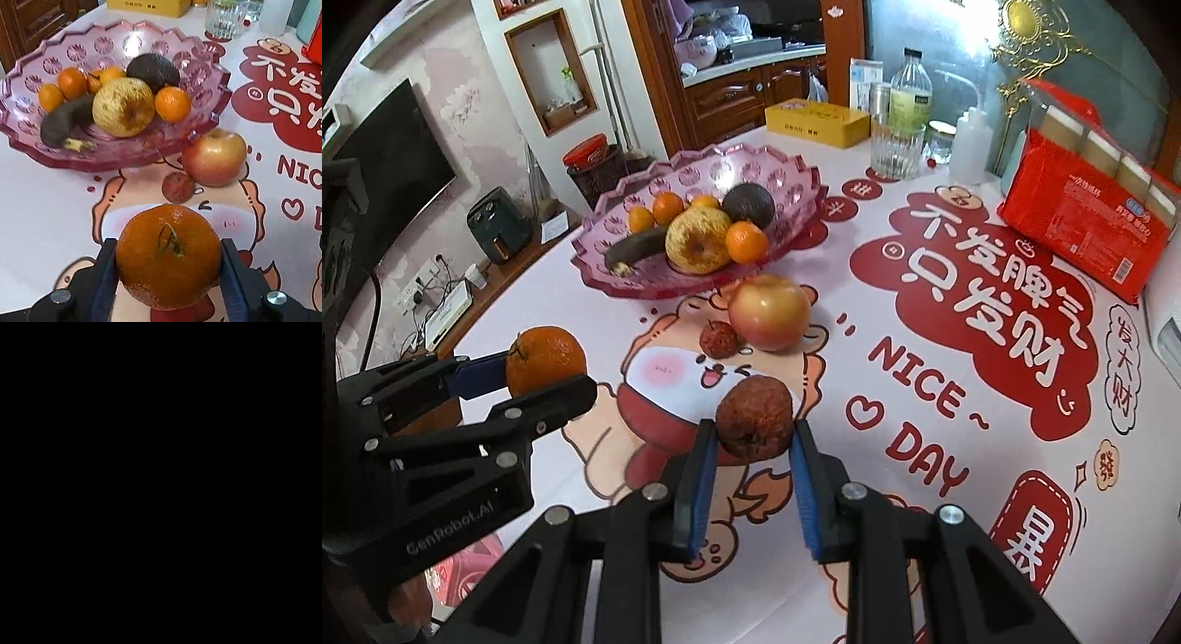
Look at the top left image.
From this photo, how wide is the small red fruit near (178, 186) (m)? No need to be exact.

0.03 metres.

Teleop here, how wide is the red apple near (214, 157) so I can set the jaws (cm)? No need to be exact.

7 centimetres.

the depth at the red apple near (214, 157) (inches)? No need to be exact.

10 inches.

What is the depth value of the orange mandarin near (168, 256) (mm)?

95 millimetres.

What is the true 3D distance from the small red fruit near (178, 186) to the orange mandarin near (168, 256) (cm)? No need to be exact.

17 centimetres.

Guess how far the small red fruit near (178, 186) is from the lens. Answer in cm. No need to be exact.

26 centimetres.

